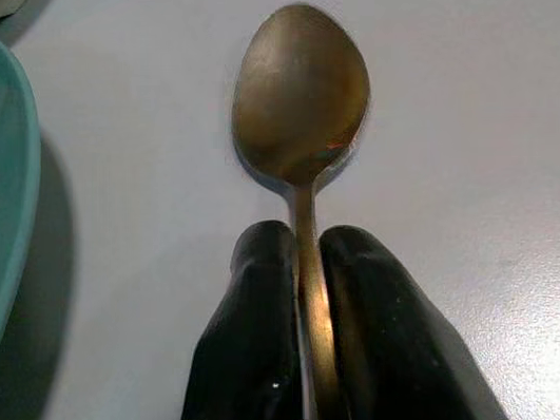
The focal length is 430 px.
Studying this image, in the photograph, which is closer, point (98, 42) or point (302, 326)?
point (302, 326)

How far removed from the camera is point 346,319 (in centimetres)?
7.3

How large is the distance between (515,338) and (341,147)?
0.06m

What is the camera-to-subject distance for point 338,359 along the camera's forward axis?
0.08 meters

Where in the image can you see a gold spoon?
(301, 99)

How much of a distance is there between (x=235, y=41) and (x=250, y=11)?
15mm

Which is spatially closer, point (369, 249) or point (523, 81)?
point (369, 249)

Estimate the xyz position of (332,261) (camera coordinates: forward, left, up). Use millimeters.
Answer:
(87, -11, -10)

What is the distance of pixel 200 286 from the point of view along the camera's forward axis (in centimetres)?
10.8

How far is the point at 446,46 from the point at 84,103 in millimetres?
121

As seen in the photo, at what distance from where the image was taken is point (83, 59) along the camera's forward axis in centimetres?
16.4

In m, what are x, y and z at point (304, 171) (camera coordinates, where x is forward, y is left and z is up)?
(0.117, -0.007, 0.010)

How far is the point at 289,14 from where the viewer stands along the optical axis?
12.9cm

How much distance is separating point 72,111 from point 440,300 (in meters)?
0.13

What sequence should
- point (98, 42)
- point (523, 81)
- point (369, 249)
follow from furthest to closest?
1. point (98, 42)
2. point (523, 81)
3. point (369, 249)

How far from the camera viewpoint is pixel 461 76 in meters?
0.12

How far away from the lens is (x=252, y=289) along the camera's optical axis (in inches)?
2.87

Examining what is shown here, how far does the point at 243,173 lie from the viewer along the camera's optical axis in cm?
12.0
